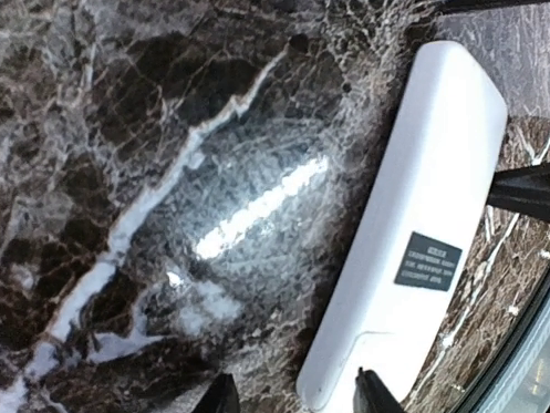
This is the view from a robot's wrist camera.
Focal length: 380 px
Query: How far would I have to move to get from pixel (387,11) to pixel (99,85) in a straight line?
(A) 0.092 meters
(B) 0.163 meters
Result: (A) 0.092 meters
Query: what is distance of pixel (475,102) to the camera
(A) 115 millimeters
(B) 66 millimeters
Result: (A) 115 millimeters
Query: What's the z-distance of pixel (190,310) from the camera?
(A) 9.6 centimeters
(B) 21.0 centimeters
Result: (A) 9.6 centimeters
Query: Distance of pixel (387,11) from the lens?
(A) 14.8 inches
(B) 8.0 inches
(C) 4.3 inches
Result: (C) 4.3 inches
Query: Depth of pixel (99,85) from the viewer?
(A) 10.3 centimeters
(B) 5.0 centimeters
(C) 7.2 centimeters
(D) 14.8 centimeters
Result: (C) 7.2 centimeters
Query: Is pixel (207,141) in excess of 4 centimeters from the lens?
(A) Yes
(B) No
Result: (A) Yes
